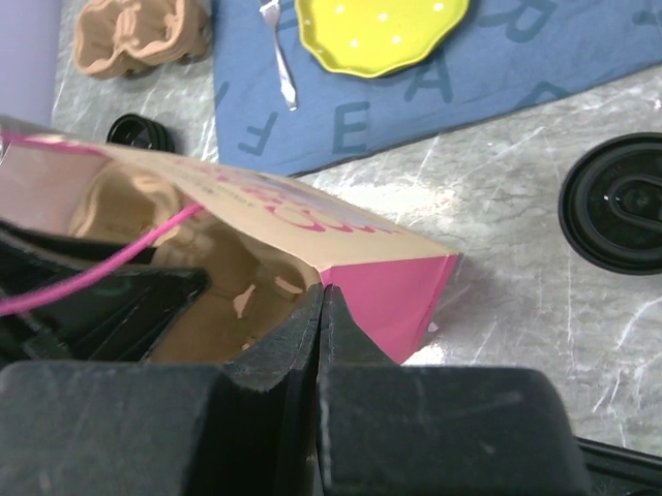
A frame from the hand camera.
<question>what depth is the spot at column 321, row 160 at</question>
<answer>450 millimeters</answer>
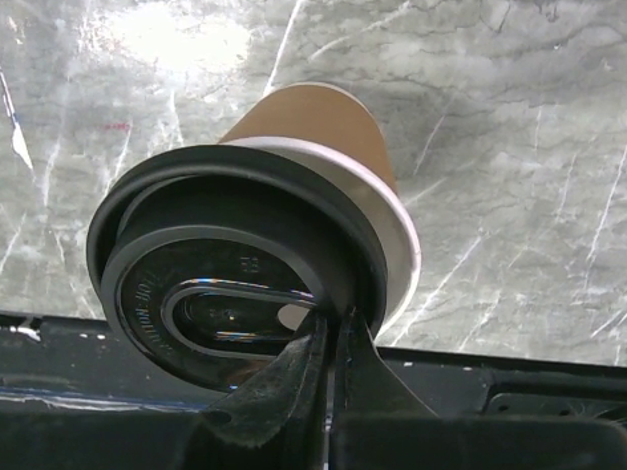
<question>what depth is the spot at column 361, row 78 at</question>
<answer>227 millimeters</answer>
